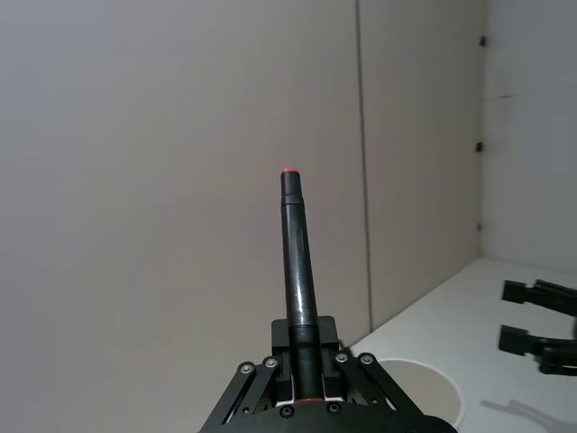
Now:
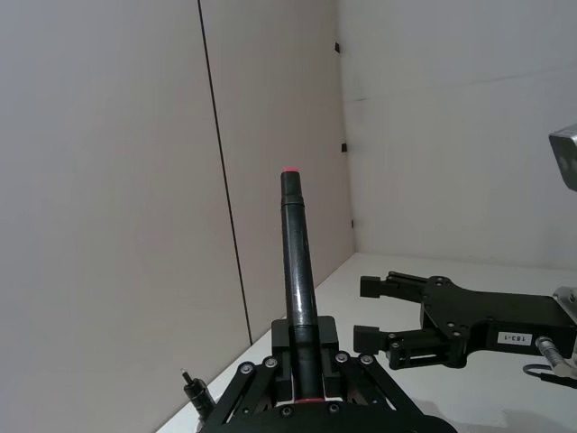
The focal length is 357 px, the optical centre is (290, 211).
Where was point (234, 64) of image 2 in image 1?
[382, 65]
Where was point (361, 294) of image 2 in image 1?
[504, 298]
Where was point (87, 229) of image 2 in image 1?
[258, 210]
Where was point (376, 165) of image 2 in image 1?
[514, 168]
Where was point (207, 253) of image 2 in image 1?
[343, 241]
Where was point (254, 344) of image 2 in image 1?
[374, 331]
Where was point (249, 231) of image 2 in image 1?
[380, 224]
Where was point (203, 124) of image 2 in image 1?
[351, 123]
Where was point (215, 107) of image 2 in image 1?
[362, 107]
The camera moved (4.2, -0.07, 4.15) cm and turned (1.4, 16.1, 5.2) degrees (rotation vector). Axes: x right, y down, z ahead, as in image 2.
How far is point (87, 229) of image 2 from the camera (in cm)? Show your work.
Same point in image 1: (258, 210)
Lens distortion: small
Without the rotation = (258, 210) rotated by (-1.4, -16.1, -5.2) degrees = (152, 227)
Shift in x = 152 - 87 = 65 px
Pixels from centre = 152 - 290 = -138 px
Depth = (focal length × move right - pixels from centre × move ahead) / shift = (357 × 4.2 - (-138) × 4.15) / 65 = (1499.4 - (-572.7)) / 65 = 2072.1 / 65 = 31.9 cm
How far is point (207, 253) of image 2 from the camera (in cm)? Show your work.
Same point in image 1: (343, 241)
Lens distortion: small
Without the rotation = (343, 241) rotated by (-1.4, -16.1, -5.2) degrees = (245, 249)
Shift in x = 245 - 207 = 38 px
Pixels from centre = 245 - 290 = -45 px
Depth = (focal length × move right - pixels from centre × move ahead) / shift = (357 × 4.2 - (-45) × 4.15) / 38 = (1499.4 - (-186.75)) / 38 = 1686.15 / 38 = 44.4 cm
